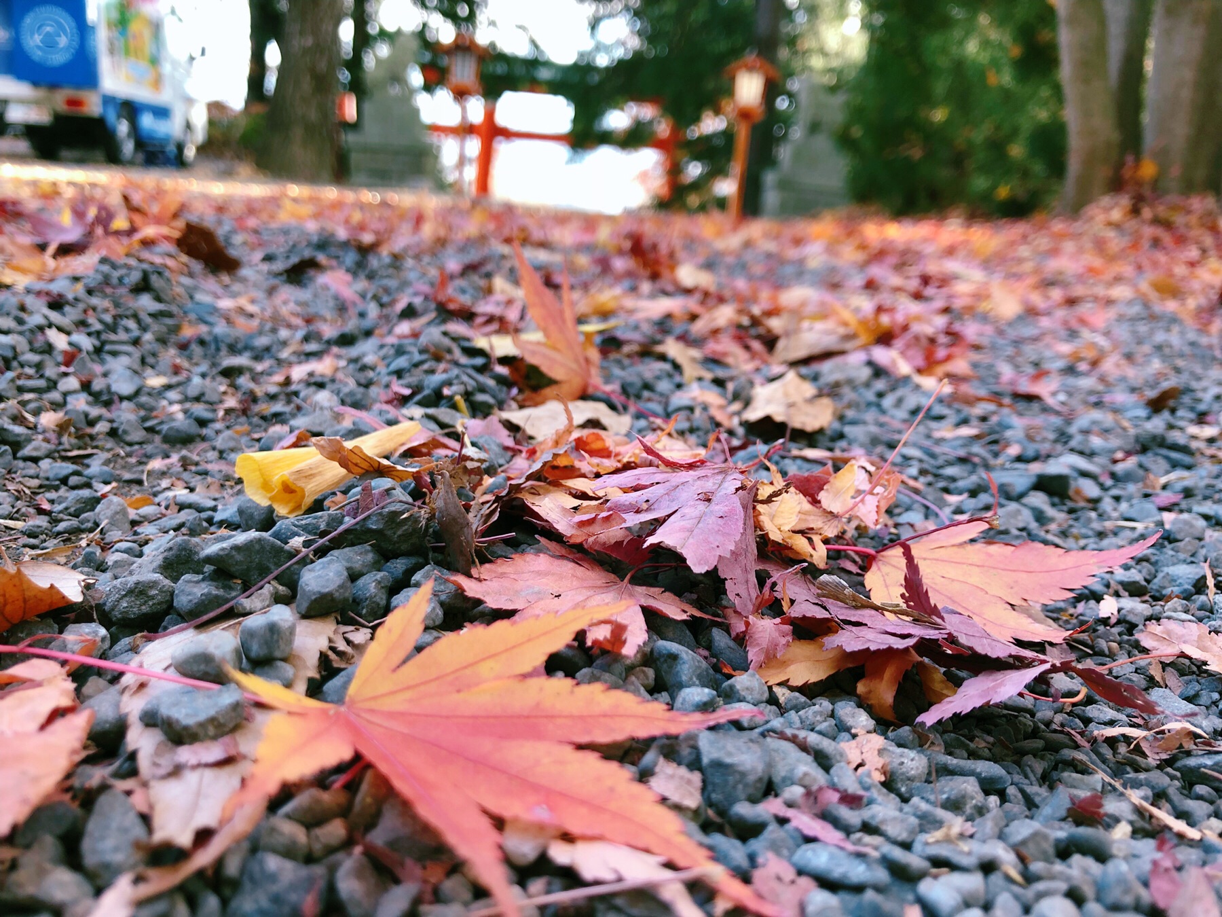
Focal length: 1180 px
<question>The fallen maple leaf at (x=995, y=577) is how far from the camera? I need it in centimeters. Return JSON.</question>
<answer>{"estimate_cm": 25.0}</answer>
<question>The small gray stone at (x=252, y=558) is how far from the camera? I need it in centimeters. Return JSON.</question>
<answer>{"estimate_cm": 24.0}</answer>
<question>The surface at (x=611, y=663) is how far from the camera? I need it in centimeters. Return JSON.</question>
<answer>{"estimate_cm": 22.7}</answer>
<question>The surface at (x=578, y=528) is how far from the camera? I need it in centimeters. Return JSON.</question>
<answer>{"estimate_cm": 24.8}</answer>
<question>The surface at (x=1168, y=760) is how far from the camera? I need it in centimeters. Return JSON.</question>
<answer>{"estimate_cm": 23.0}</answer>
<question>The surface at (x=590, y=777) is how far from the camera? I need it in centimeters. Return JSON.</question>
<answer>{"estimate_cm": 18.2}</answer>
